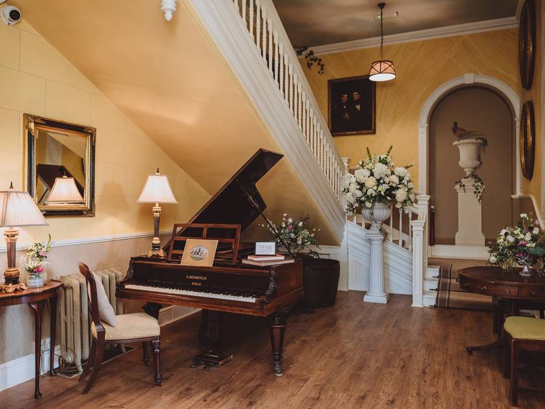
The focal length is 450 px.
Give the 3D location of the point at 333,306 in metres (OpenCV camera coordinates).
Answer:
(0.75, 1.25, 5.51)

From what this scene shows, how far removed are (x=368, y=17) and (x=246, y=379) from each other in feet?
17.9

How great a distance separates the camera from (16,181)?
3296 millimetres

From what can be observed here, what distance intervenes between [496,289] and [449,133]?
5275mm

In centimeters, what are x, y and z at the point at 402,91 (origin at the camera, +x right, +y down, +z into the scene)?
(211, -183, 729)

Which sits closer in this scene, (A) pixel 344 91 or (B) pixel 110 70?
(B) pixel 110 70

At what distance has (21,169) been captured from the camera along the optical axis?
10.9ft

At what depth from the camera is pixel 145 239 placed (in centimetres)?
464

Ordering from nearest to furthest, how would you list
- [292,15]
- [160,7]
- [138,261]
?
[160,7] → [138,261] → [292,15]

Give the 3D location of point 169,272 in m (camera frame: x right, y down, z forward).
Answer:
(-0.83, 0.55, 3.58)

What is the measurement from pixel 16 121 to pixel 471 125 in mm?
7183

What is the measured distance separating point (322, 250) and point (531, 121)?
3084 millimetres

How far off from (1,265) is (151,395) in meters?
1.43

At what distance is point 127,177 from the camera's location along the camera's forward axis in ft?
14.3

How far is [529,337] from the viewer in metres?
2.89

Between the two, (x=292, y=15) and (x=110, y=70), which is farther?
(x=292, y=15)

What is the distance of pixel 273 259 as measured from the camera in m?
3.39

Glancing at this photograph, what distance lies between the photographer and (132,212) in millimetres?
4446

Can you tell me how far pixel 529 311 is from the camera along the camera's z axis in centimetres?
498

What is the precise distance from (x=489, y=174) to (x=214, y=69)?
20.2ft

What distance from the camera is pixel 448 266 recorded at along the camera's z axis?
592 centimetres

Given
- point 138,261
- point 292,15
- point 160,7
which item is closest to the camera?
point 160,7

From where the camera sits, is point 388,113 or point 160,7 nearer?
point 160,7
